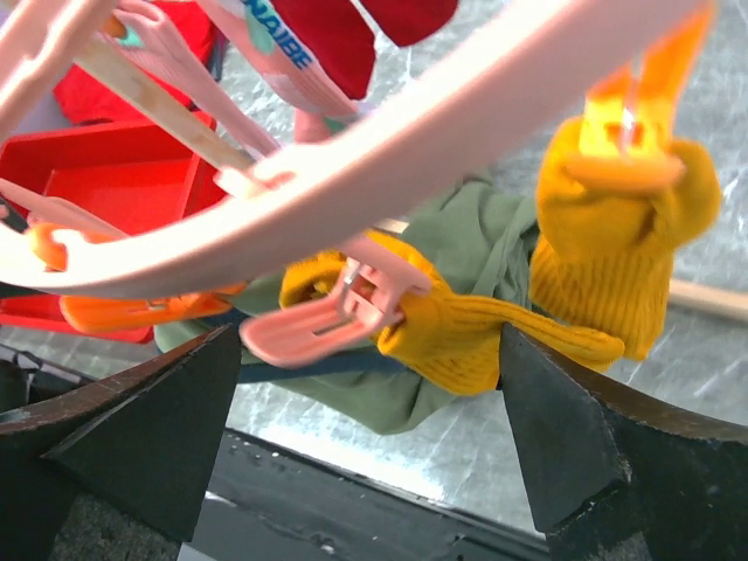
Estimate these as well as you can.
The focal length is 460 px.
left or right: which way must the orange clip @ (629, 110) be moved to line up with the gripper? left
How should the gripper move laterally to back off from the mustard sock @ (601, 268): to the right or to the left? left
To get the mustard sock over to the orange clip, would it have to move closer to the camera or farther from the camera? closer
In the camera image, is the mustard sock up or down from the orange clip? down
